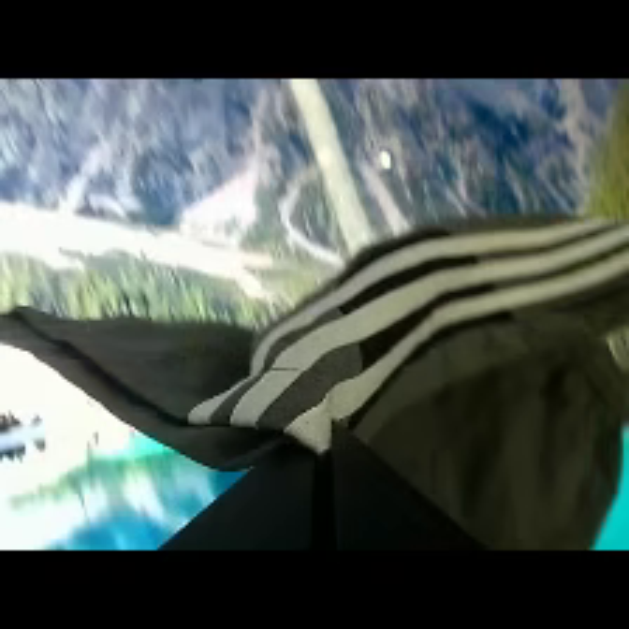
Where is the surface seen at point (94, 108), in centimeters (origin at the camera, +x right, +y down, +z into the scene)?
(-12.7, -13.7, 42.7)

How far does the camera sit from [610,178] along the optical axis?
0.66 metres

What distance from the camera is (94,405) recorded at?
1.196 feet

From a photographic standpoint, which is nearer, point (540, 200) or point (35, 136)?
point (35, 136)

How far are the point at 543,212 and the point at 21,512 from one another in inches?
18.87

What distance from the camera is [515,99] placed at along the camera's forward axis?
0.63 m

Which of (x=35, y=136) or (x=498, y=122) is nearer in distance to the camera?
(x=35, y=136)

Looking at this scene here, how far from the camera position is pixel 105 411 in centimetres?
36.5

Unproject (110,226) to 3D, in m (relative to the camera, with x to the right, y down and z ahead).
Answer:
(-0.110, -0.059, 0.405)

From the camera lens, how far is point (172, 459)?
0.38 m

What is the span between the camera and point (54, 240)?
38.7 centimetres

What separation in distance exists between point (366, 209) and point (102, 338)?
0.22m

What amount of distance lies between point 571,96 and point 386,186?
28.4cm

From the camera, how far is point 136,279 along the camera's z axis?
0.40 metres

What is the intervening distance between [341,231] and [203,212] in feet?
0.34

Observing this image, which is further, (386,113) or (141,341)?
(386,113)

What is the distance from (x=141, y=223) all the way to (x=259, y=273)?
81 mm

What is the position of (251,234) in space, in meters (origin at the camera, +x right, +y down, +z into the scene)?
(-0.029, -0.060, 0.448)

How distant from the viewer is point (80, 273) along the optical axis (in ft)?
1.27

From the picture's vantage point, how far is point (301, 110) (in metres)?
0.50
